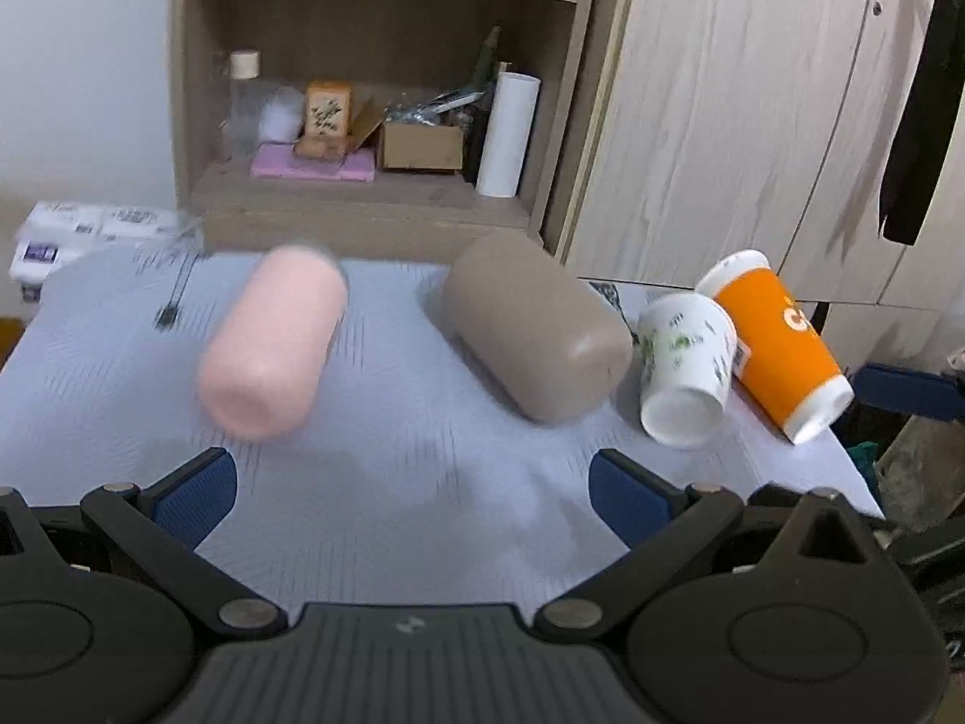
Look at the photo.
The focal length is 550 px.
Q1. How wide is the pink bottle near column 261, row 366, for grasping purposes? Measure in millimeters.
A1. Approximately 55 mm.

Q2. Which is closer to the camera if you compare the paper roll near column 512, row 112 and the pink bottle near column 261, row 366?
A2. The pink bottle.

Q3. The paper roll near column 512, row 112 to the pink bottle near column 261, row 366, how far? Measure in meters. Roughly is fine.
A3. Approximately 0.57 m.

